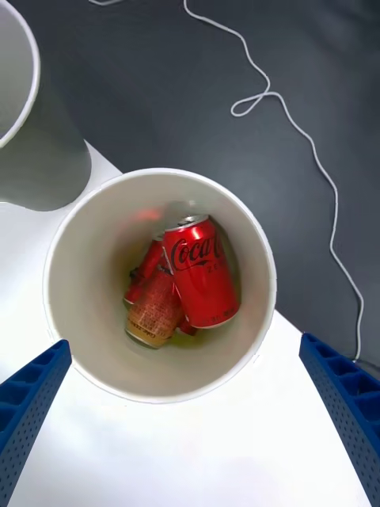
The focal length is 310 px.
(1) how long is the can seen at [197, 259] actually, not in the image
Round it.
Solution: Looks like 12 centimetres.
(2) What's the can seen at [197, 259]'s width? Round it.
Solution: It measures about 6 centimetres.
